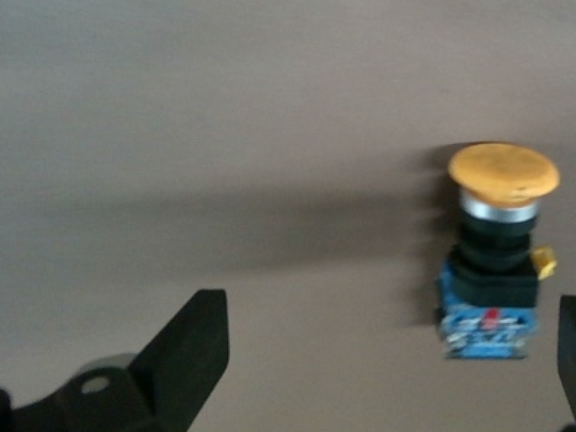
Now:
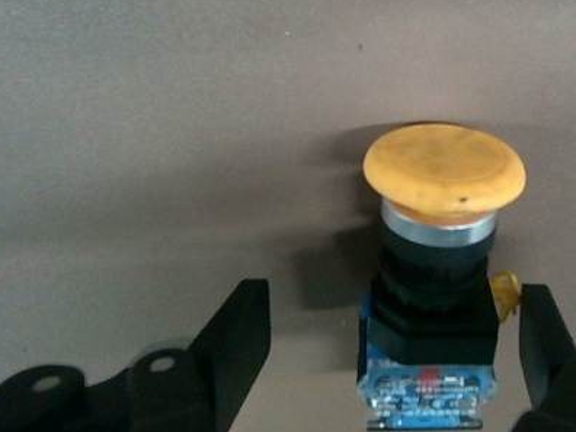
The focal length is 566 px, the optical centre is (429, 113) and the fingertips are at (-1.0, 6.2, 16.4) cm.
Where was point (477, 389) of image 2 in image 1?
[524, 326]
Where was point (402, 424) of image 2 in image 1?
[471, 353]
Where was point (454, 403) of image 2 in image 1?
[508, 337]
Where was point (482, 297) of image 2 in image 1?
[526, 260]
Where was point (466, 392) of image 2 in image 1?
[517, 328]
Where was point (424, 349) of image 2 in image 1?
[488, 296]
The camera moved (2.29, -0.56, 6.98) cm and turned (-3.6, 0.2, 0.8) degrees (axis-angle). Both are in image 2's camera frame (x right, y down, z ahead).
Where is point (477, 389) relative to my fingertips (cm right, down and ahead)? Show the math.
Same point in image 1: (524, 326)
Lens distortion: small
With the camera's turn undone = (524, 326) rotated by (3.6, -0.2, -0.8) degrees = (523, 285)
Shift in y = 285 - 389 = -104 px
Pixels from centre = 285 - 113 = 172 px
Depth = (focal length * move down - pixels from centre * move ahead) / shift = (566 * (-0.56) - 172 * 6.98) / (-104) = (-316.96 - 1200.56) / (-104) = -1517.52 / (-104) = 14.6 cm
Right of the camera = (x - centre x) * depth / focal length = (477 - 429) * 14.6 / 566 = 1.2 cm
Down from the camera = (y - centre y) * depth / focal length = (389 - 113) * 14.6 / 566 = 7.1 cm
From the fingertips = (right, down, depth) - fingertips = (1.2, 7.1, 14.6) - (-1.0, 6.2, 16.4) = (2.2, 0.9, -1.8) cm
Is that point where the fingertips would close? maybe
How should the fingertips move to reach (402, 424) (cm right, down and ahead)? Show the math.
Same point in image 1: (471, 353)
Lens distortion: small
With the camera's turn undone = (471, 353) rotated by (3.6, -0.2, -0.8) degrees = (471, 311)
Shift in y = 311 - 424 = -113 px
Pixels from centre = 311 - 113 = 198 px
Depth = (focal length * move down - pixels from centre * move ahead) / shift = (566 * (-0.56) - 198 * 6.98) / (-113) = (-316.96 - 1382.04) / (-113) = -1699 / (-113) = 15.0 cm
Right of the camera = (x - centre x) * depth / focal length = (402 - 429) * 15.0 / 566 = -0.7 cm
Down from the camera = (y - centre y) * depth / focal length = (424 - 113) * 15.0 / 566 = 8.2 cm
From the fingertips = (right, down, depth) - fingertips = (-0.7, 8.2, 15.0) - (-1.0, 6.2, 16.4) = (0.3, 2.0, -1.4) cm
Is that point where the fingertips would close? no
